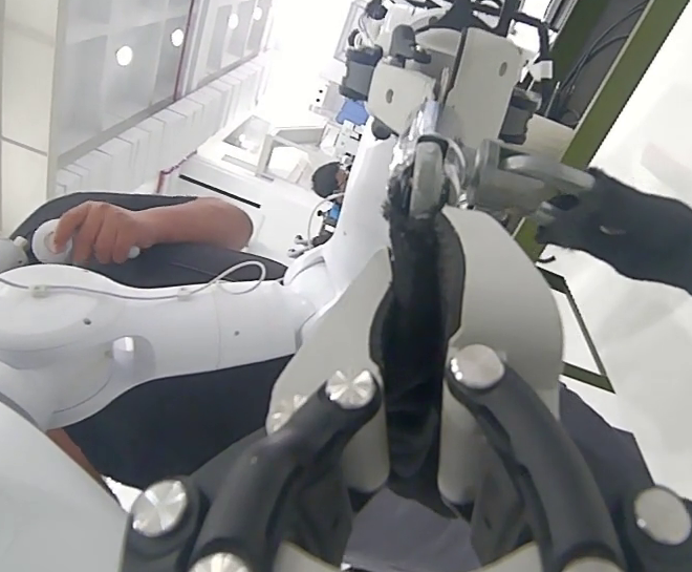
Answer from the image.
Operator: How far away from the viewer does the surface at column 641, row 148 sit? Report lengths in cm. Round it. Answer in a sentence.
Robot: The depth is 45 cm.
Operator: depth check: the surface at column 398, row 392 vs the surface at column 265, row 150, which is farther
Answer in a sentence.
Robot: The more distant is the surface at column 265, row 150.
Operator: What's the distance to the surface at column 642, row 426 from the camera position? Report lengths in cm. Round it. Tell me briefly.
Robot: Estimated at 36 cm.
Operator: Check which of the surface at column 564, row 515 and the surface at column 184, row 93 is farther from the camera. Answer in a sentence.
Robot: It would be the surface at column 184, row 93.
Operator: Can you tell how far the surface at column 314, row 569 is from the camera? Report lengths in cm. Round it. Tell me briefly.
Robot: About 7 cm.
